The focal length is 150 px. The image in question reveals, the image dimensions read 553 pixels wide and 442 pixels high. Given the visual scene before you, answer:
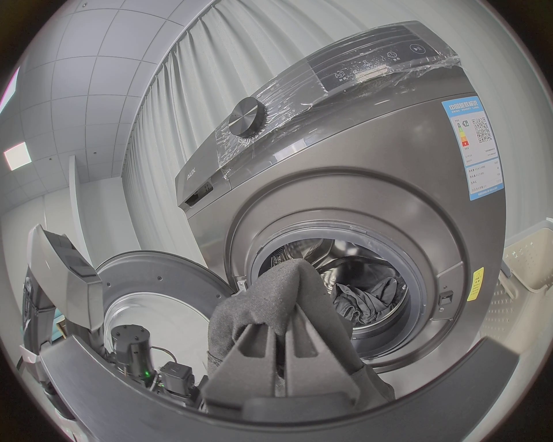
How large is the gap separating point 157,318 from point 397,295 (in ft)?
2.18

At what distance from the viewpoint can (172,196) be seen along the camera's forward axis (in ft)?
4.35

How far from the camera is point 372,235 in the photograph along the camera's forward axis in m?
0.16

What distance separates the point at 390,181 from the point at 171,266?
388 millimetres

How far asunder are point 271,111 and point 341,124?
3.68 inches

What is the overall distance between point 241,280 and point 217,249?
9.1 centimetres

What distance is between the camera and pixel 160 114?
116.8 cm

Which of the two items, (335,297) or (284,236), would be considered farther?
(335,297)

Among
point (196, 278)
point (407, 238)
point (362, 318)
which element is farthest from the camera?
point (362, 318)

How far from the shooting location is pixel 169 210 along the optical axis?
1.44m

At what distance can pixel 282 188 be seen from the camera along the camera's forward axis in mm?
212

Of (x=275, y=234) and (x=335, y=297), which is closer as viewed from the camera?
(x=275, y=234)

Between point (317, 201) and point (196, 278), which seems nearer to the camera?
point (317, 201)

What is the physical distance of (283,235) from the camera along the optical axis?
0.755 feet

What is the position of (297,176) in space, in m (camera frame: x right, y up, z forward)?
(0.027, 0.058, 0.190)

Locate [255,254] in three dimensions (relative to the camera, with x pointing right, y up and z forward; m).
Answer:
(-0.040, -0.063, 0.271)

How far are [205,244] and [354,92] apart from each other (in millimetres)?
402

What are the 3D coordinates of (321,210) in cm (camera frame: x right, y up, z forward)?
(6.0, 1.3, 19.6)

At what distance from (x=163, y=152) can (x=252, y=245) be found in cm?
170.8

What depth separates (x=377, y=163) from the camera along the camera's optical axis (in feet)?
0.45

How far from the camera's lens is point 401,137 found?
0.377 feet

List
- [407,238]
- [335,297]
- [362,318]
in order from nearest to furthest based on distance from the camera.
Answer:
1. [407,238]
2. [362,318]
3. [335,297]

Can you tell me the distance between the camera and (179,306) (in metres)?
0.26
